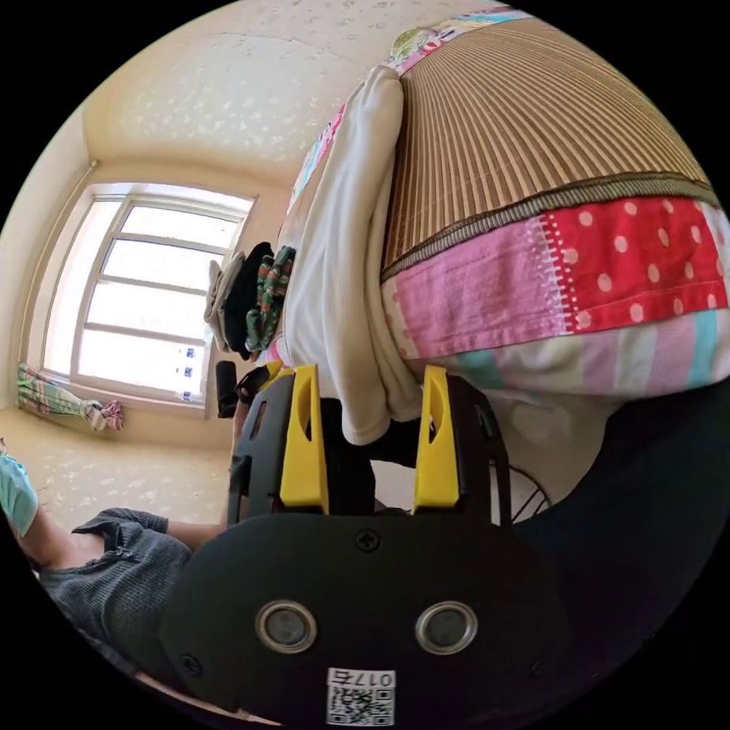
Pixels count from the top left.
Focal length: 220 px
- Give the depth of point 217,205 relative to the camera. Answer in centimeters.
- 131.5 cm.
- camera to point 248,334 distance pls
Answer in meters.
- 0.595 m.
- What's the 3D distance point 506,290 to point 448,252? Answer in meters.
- 0.044 m.
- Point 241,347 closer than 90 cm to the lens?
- Yes.
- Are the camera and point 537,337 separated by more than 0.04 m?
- Yes.
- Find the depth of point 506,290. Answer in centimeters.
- 9.8 cm.
